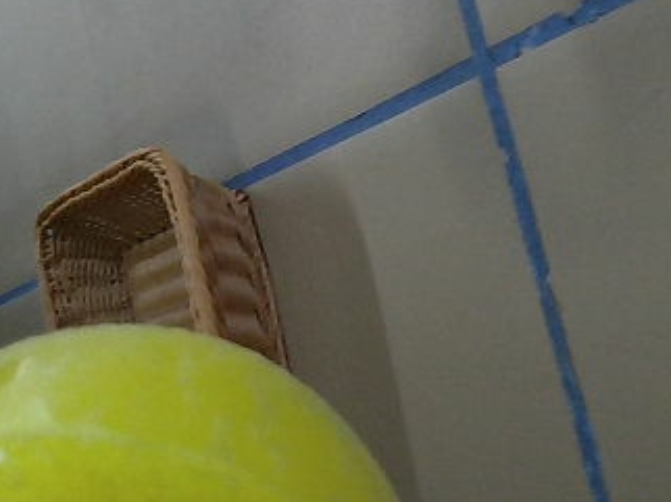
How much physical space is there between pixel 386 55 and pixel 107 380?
399 millimetres

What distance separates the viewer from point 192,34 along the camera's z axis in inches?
25.26

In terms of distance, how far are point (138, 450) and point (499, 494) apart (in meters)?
0.397

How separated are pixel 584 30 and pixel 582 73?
0.71 inches

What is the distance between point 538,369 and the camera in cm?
44.6

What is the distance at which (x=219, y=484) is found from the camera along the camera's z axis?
0.104m

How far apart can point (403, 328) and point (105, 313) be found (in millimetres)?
315

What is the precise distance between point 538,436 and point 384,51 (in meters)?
0.205

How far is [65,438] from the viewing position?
0.341ft

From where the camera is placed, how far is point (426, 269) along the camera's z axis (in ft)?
1.623

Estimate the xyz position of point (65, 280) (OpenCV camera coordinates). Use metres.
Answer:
(-0.208, 0.022, 0.740)

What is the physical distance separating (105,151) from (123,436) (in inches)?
27.46

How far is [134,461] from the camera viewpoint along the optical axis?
104 mm

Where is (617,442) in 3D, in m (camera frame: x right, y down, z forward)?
(0.119, 0.081, 0.417)

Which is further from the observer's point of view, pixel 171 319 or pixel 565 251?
pixel 171 319

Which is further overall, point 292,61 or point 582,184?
point 292,61

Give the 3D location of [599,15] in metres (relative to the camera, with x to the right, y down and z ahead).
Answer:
(0.107, -0.096, 0.391)

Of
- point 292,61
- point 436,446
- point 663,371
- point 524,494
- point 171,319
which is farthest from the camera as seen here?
point 171,319

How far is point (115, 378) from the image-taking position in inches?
4.60

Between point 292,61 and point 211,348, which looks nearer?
point 211,348

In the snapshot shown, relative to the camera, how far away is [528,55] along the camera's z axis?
0.422 meters

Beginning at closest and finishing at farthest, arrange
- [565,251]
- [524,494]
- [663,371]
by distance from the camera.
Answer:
1. [663,371]
2. [565,251]
3. [524,494]

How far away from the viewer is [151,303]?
71.9 centimetres
